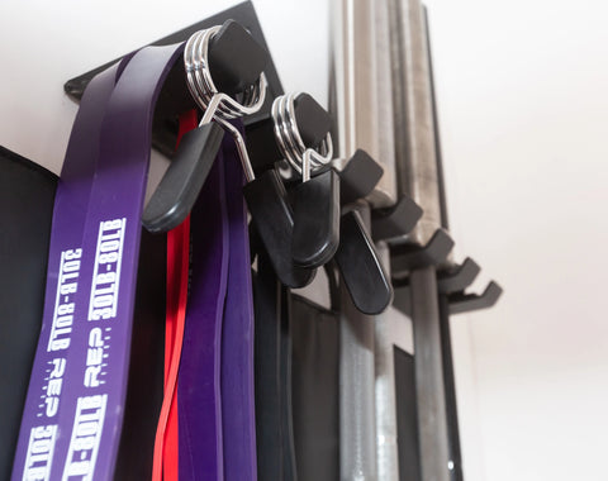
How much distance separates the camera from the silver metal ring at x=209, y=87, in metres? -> That's 0.618 metres.
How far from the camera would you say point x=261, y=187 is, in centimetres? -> Roughly 65.3 centimetres.
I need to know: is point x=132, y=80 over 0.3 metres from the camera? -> yes
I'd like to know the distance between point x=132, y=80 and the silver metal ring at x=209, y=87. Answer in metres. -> Roughly 0.054 metres.
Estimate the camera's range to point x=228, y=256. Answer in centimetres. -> 64.0 centimetres.
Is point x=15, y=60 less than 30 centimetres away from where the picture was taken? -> no
